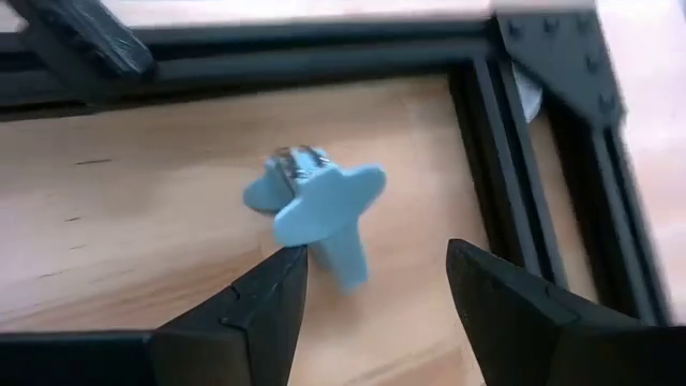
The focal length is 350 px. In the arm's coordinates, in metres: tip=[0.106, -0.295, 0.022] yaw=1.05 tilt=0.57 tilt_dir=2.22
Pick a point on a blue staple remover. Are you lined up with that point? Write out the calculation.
Blue staple remover: at (316, 204)
Going straight down, the gripper lands at: (367, 251)
Gap right in the image ≈ -0.021 m
Gap up in the image ≈ 0.016 m
Image right, in the arm's axes = (cos(yaw), sin(yaw)) = (cos(1.05), sin(1.05)) = (0.498, 0.867)
Image up, in the arm's axes = (-sin(yaw), cos(yaw)) = (-0.867, 0.498)
Move = gap right * image right + gap up * image up = -0.021 * (0.498, 0.867) + 0.016 * (-0.867, 0.498) = (-0.024, -0.010) m
Target = tip + move = (0.106, -0.295) + (-0.024, -0.010) = (0.082, -0.305) m
Distance to move = sqrt((-0.024)^2 + (-0.010)^2) = 0.026 m
Lined up (within 0.02 m)? 0.026 >= 0.02, so no
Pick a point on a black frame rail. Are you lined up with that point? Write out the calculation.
Black frame rail: at (536, 193)
Going straight down, the gripper lands at: (367, 251)
Gap right in the image ≈ 0.074 m
Gap up in the image ≈ 0.024 m
Image right, in the arm's axes = (cos(yaw), sin(yaw)) = (cos(1.05), sin(1.05)) = (0.498, 0.867)
Image up, in the arm's axes = (-sin(yaw), cos(yaw)) = (-0.867, 0.498)
Move = gap right * image right + gap up * image up = 0.074 * (0.498, 0.867) + 0.024 * (-0.867, 0.498) = (0.016, 0.076) m
Target = tip + move = (0.106, -0.295) + (0.016, 0.076) = (0.122, -0.219) m
Distance to move = sqrt(0.016^2 + 0.076^2) = 0.078 m
Lined up (within 0.02 m)? 0.078 >= 0.02, so no
